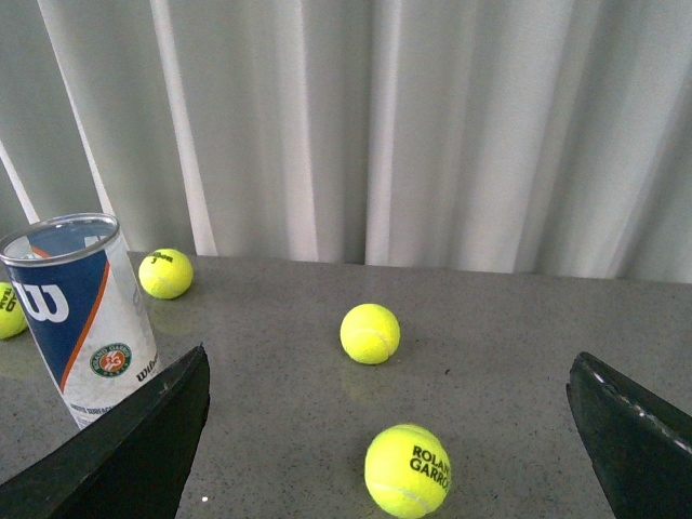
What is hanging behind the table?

A pale grey curtain

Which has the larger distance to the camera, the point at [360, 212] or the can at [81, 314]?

The point at [360, 212]

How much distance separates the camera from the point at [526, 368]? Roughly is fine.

49 centimetres

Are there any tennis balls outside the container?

Yes, there are

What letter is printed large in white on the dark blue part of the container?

W

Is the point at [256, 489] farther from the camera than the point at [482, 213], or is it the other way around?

The point at [482, 213]

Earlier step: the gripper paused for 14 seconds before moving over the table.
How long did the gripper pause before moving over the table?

The gripper paused for 14 seconds.

